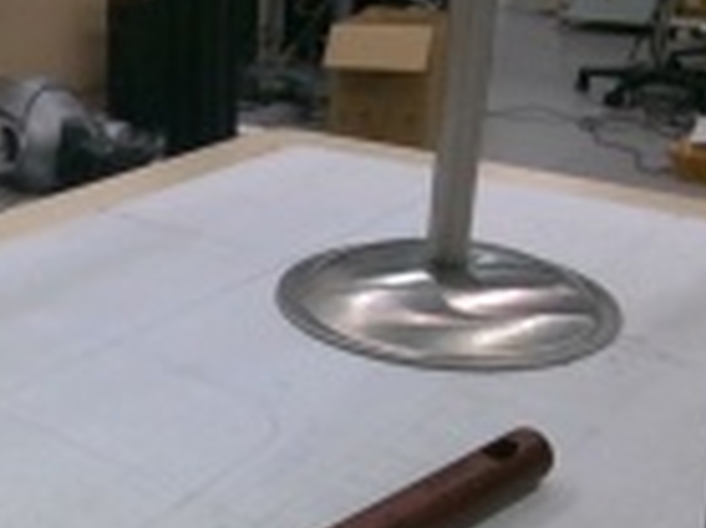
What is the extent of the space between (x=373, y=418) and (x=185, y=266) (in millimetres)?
175

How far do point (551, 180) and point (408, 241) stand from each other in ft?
0.619

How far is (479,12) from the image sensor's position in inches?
18.33

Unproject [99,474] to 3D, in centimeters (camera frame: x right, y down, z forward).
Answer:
(-8.4, 6.9, 35.1)

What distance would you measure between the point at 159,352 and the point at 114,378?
0.028 m

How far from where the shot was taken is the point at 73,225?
59.0cm

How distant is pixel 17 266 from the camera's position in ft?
1.737

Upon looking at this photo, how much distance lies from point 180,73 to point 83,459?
4.260 feet

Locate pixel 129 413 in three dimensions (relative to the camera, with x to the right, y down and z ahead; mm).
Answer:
(-82, 55, 394)

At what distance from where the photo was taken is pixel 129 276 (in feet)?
1.715

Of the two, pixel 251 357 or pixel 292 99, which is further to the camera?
pixel 292 99

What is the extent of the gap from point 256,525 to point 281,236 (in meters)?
0.272

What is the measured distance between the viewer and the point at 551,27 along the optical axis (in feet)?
16.728

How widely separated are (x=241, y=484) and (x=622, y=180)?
277.1cm

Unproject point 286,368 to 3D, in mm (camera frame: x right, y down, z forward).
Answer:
(-28, 41, 437)

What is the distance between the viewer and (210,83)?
1591 mm

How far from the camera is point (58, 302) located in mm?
486

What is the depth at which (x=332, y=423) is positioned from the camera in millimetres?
397

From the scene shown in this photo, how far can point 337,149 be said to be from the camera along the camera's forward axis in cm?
82.0

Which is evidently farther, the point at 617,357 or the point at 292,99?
the point at 292,99
